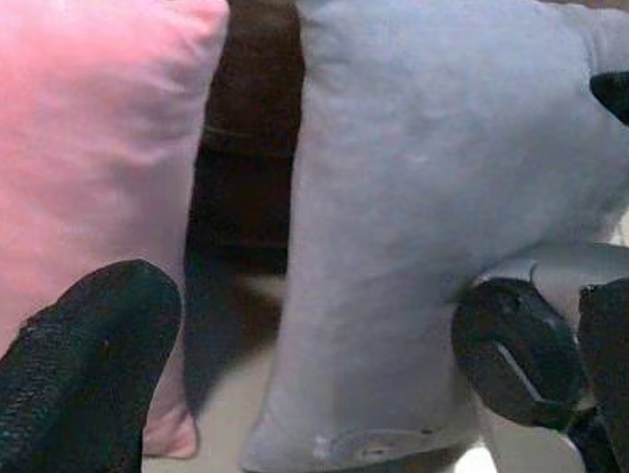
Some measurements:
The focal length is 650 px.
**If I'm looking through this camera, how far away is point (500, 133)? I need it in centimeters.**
Around 36.4 cm.

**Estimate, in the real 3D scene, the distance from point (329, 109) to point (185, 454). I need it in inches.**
Around 14.5 in.

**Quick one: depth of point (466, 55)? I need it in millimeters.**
Around 353 mm.

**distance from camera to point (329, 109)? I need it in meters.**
Around 0.373 m.

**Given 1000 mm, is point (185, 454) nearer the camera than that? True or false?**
True.

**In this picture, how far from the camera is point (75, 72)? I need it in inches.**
Around 14.2 in.

